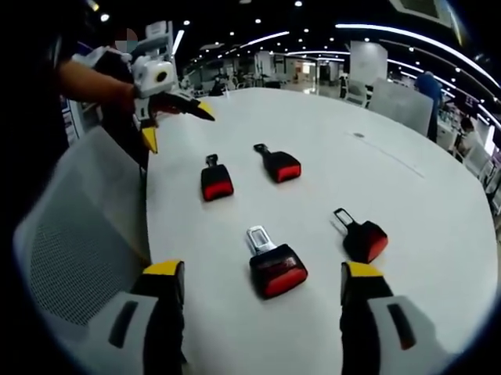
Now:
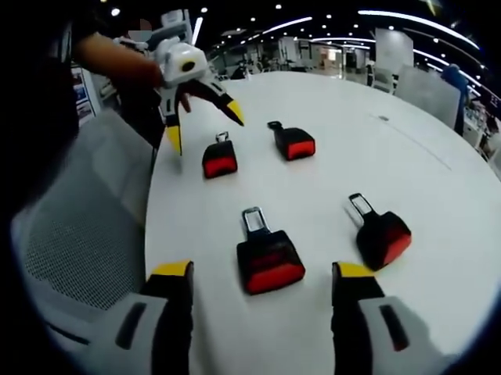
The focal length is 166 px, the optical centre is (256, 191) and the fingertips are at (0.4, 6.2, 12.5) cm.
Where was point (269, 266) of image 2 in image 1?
[278, 274]
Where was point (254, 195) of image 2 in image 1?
[251, 214]
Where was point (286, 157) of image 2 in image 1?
[275, 179]
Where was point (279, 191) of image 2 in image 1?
[273, 210]
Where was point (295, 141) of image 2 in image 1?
[283, 166]
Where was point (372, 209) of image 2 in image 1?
[353, 220]
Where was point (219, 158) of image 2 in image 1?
[216, 182]
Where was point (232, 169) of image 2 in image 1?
[228, 192]
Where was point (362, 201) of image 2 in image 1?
[344, 214]
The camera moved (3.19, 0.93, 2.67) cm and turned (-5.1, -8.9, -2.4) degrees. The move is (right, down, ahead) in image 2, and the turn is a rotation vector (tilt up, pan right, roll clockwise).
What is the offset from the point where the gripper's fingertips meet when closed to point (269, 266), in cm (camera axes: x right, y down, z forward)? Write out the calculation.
In image 1: (278, 274)
Lens distortion: too large to triangulate
Estimated depth ~ 11.7 cm
Right of the camera ~ 1.0 cm
Down from the camera ~ 5.8 cm
Offset = (right, down, depth) - fingertips = (1.0, 5.8, 11.7) - (0.4, 6.2, 12.5) = (0.6, -0.4, -0.8) cm
Between the fingers? yes
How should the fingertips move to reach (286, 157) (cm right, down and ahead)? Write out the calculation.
In image 1: (275, 179)
Lens distortion: small
With the camera's turn undone = (275, 179) rotated by (5.1, 8.9, 2.4) degrees = (303, 165)
Shift in x = 303 - 286 = 17 px
Pixels from centre = 303 - 256 = 47 px
Depth = (focal length * move right - pixels from centre * move ahead) / shift = (166 * 3.19 - 47 * 2.67) / 17 = (529.54 - 125.49) / 17 = 404.05 / 17 = 23.8 cm
Right of the camera ~ 4.4 cm
Down from the camera ~ -5.0 cm
Offset = (right, down, depth) - fingertips = (4.4, -5.0, 23.8) - (0.4, 6.2, 12.5) = (4.0, -11.2, 11.3) cm
Between the fingers? no
